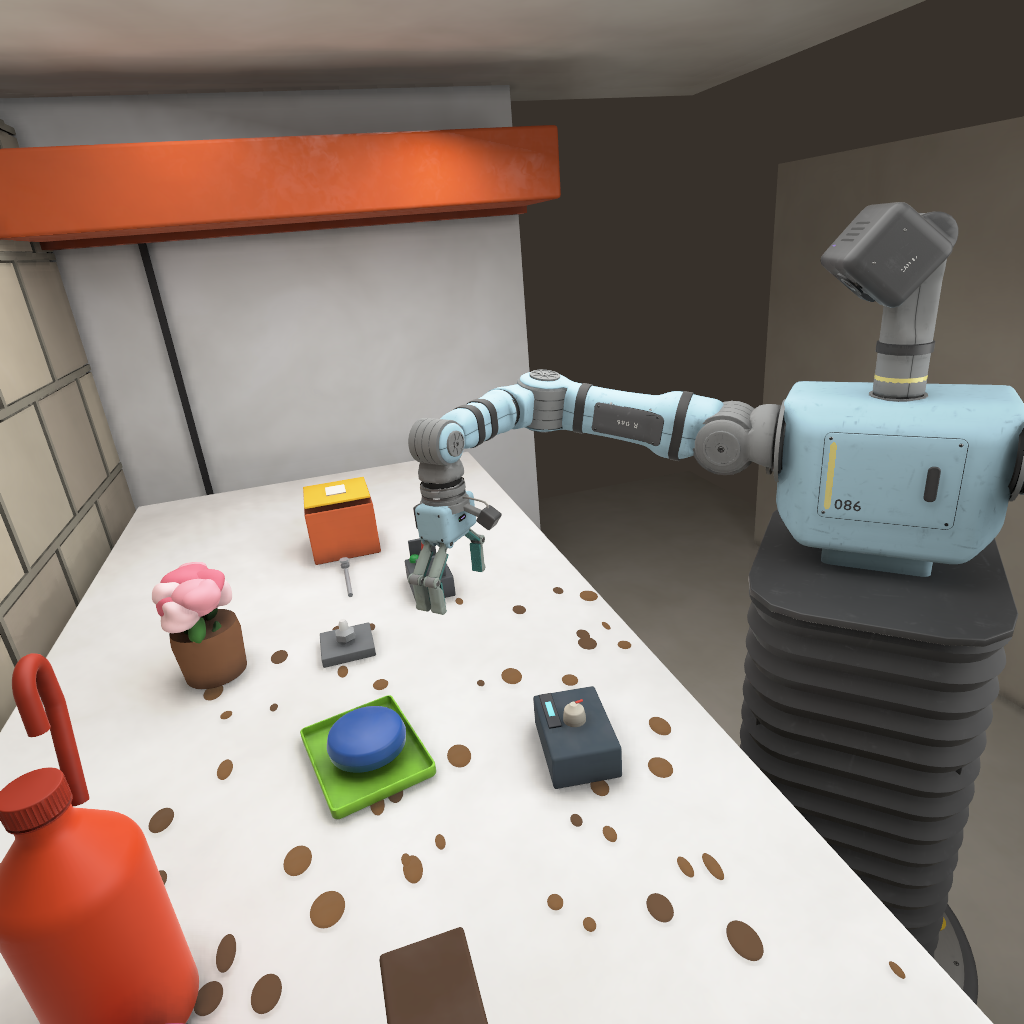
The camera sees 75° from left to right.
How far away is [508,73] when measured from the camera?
75.66 inches

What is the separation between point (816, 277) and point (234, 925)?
276.8cm

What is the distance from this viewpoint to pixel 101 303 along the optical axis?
6.373 feet

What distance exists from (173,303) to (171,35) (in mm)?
789

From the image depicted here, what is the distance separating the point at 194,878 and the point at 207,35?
1.576 m

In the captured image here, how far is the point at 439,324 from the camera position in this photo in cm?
225.2

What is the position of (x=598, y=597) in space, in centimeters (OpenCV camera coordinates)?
(16.6, 16.4, 126.7)

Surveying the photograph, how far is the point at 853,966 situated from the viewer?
2.008ft

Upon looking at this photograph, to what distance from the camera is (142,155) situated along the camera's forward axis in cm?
153.0

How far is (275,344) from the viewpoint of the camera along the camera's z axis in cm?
212.1

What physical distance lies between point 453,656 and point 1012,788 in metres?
1.715

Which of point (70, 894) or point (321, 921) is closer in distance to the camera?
point (70, 894)

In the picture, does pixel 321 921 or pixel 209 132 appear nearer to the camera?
pixel 321 921

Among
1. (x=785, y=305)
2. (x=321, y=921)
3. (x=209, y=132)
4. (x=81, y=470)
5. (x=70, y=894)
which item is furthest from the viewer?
(x=785, y=305)

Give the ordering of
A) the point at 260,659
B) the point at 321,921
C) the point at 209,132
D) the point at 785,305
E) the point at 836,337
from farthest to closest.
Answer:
the point at 785,305 > the point at 836,337 > the point at 209,132 > the point at 260,659 > the point at 321,921

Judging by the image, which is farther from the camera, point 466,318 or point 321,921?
point 466,318

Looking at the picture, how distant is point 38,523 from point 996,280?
8.526 feet

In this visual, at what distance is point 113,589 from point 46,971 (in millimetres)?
1105

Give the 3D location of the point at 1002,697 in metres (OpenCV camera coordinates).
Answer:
(1.600, 0.605, 2.158)

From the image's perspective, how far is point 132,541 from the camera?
172.1 cm

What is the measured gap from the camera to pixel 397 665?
111.3 cm

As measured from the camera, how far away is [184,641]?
3.468ft

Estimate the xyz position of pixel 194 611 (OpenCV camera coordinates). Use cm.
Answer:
(-49.8, 15.6, 103.7)
